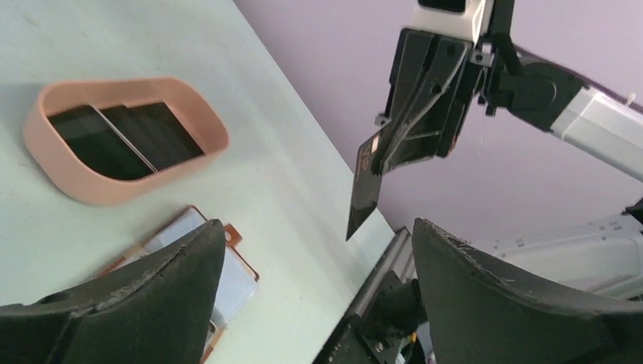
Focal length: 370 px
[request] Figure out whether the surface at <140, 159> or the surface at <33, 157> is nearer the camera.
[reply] The surface at <33, 157>
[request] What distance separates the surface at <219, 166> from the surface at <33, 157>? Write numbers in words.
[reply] Eight inches
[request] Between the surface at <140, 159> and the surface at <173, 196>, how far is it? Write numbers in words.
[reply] Two inches
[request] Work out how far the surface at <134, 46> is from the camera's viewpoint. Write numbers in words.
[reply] Eighteen inches
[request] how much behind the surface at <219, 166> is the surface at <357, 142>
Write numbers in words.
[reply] Sixteen inches
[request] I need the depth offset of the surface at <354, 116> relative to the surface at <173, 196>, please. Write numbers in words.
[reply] Eighteen inches
